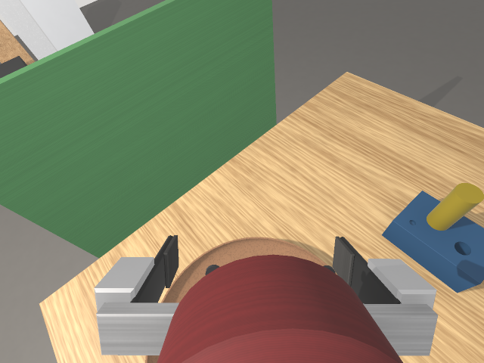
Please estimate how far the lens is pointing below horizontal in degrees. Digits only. 54
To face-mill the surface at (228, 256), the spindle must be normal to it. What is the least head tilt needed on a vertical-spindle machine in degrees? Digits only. 22
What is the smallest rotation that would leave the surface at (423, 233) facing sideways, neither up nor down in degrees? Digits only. 90
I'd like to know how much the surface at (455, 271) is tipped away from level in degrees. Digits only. 89
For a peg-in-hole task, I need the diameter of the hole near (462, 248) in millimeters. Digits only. 17
